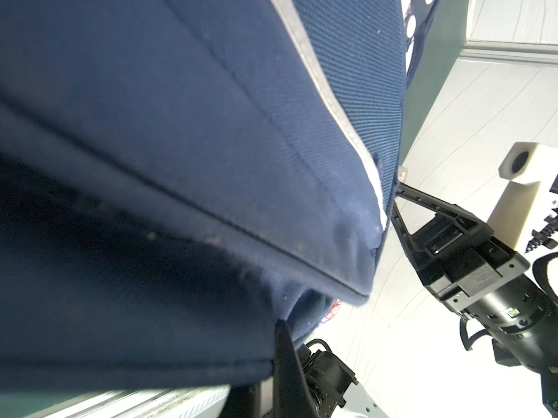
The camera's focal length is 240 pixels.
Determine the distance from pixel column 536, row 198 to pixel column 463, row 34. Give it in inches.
22.1
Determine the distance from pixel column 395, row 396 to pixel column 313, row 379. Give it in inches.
13.6
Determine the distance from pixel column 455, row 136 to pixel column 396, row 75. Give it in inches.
26.8
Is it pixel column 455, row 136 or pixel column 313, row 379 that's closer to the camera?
pixel column 313, row 379
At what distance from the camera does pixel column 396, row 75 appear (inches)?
4.1
